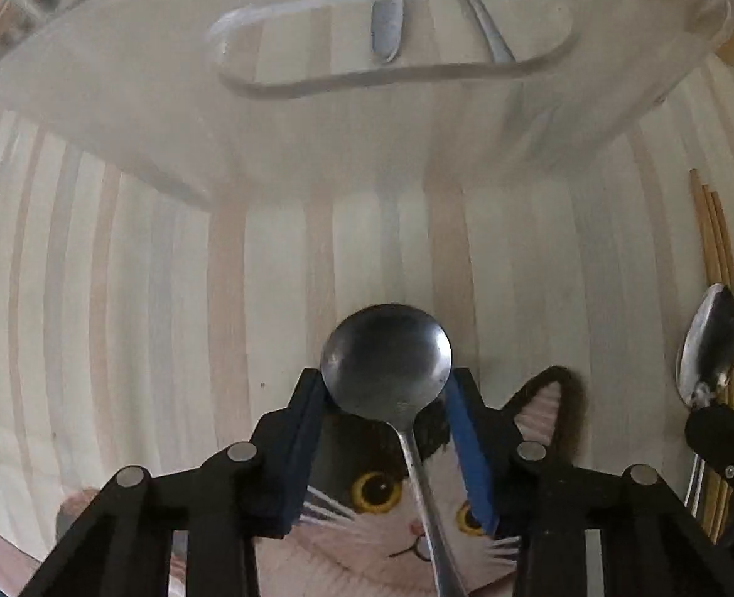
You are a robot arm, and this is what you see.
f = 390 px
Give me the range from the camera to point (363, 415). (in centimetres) That's 12.0 cm.
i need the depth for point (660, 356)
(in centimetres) That's 11.6 cm.
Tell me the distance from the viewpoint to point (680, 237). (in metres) 0.119 m or so.
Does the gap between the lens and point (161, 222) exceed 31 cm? No
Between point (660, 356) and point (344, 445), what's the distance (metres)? They're about 0.124 m apart.
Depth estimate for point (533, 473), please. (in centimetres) Close to 7.0 cm.
